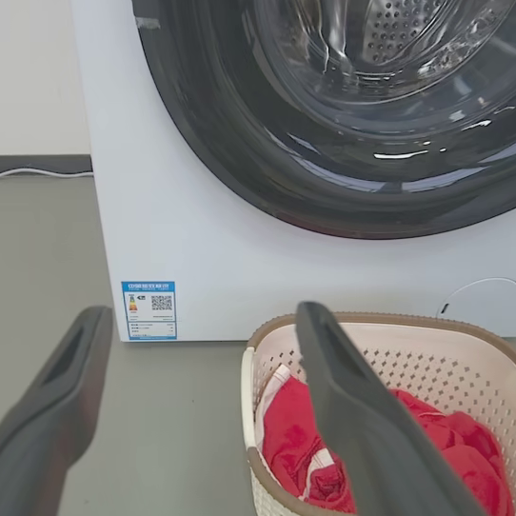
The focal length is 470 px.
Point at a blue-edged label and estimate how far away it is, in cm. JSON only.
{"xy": [150, 307], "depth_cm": 58.1}
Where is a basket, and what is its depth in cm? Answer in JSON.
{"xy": [438, 359], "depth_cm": 52.8}
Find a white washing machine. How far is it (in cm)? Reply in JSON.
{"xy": [387, 89], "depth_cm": 44.8}
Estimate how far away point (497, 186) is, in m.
0.462
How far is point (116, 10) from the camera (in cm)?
37.3
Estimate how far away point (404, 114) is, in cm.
45.2
